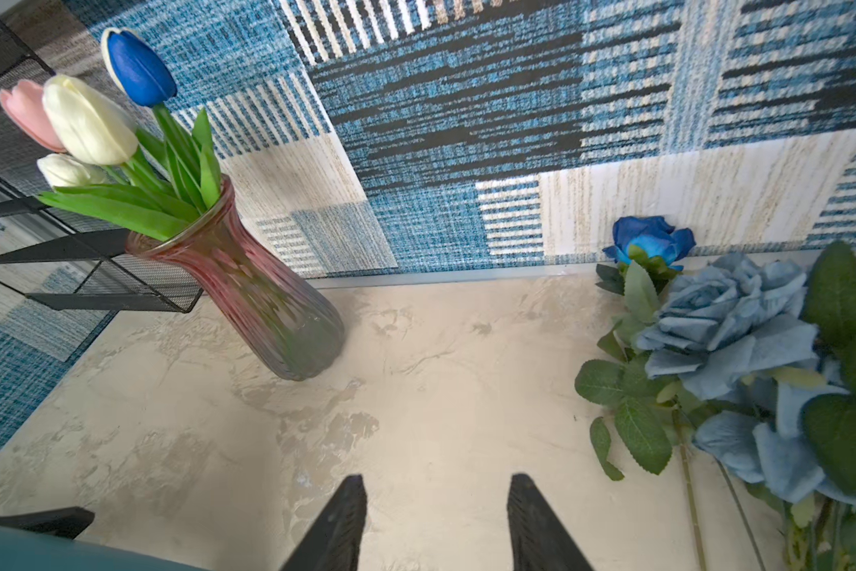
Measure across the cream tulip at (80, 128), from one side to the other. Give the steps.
Physical size ≈ 3.6 cm
Opposite edges: (65, 147), (106, 97)
Size in the image = √((106 - 65)² + (147 - 97)²) = 65 px
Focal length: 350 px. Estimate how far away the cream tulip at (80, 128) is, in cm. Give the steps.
Distance = focal length × physical size / size in the image = 350 × 3.6 / 65 = 19.4 cm
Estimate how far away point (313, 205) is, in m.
0.47
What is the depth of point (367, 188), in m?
0.43
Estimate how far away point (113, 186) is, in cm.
27.0
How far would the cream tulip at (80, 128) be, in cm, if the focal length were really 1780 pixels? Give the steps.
Distance = focal length × physical size / size in the image = 1780 × 3.6 / 65 = 98.6 cm
